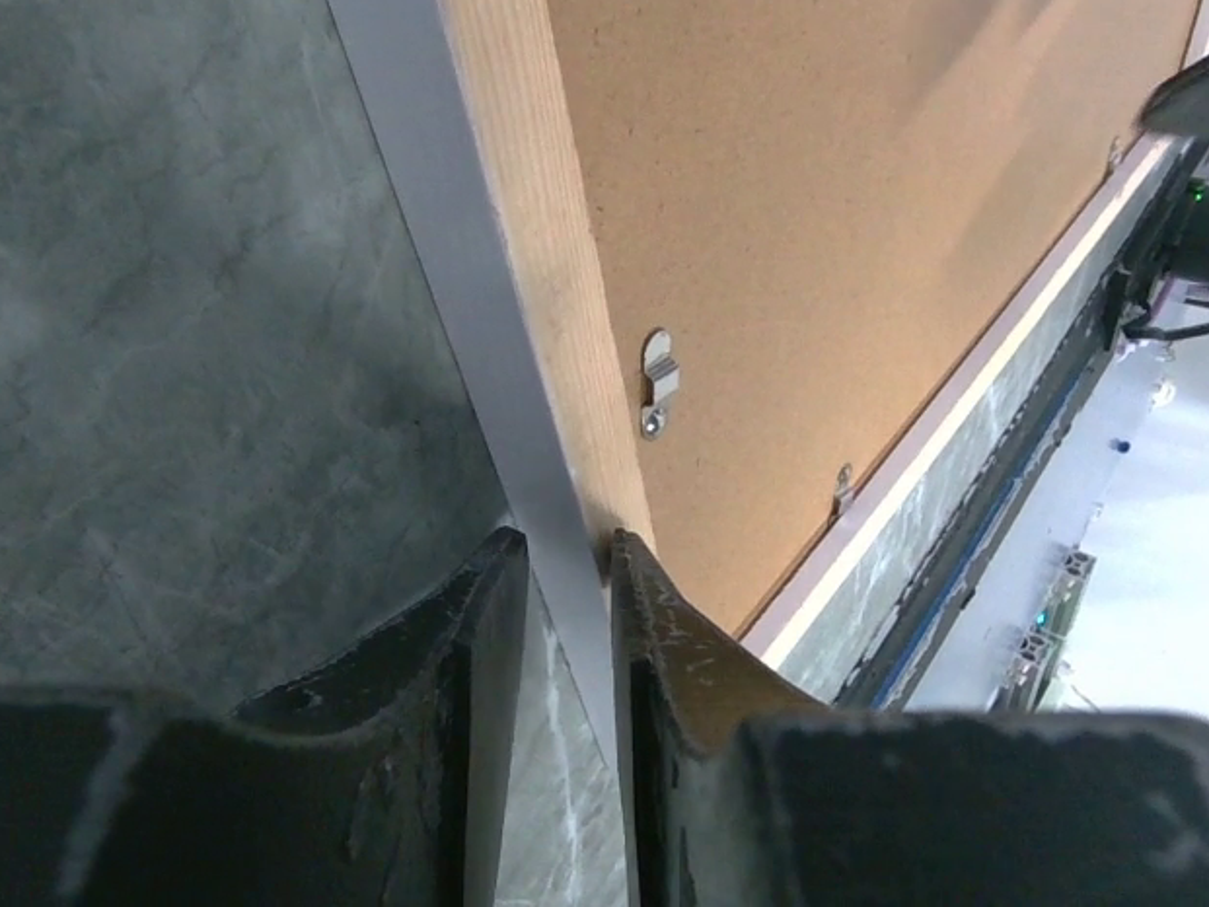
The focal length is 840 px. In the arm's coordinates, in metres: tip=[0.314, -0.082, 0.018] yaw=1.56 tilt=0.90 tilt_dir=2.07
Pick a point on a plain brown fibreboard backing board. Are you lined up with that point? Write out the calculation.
Plain brown fibreboard backing board: at (845, 129)
Going straight down, the gripper lands at: (561, 541)
Error right in the image: about 0.087 m
Error up in the image: about 0.061 m
Image right, in the arm's axes = (cos(yaw), sin(yaw)) = (cos(1.56), sin(1.56)) = (0.011, 1.000)
Image up, in the arm's axes = (-sin(yaw), cos(yaw)) = (-1.000, 0.011)
Move = error right * image right + error up * image up = 0.087 * (0.011, 1.000) + 0.061 * (-1.000, 0.011) = (-0.060, 0.088) m
New position = tip + move = (0.314, -0.082) + (-0.060, 0.088) = (0.254, 0.006) m
Length of the move = sqrt((-0.060)^2 + 0.088^2) = 0.107 m
Lined up (within 0.02 m)? 0.107 >= 0.02, so no
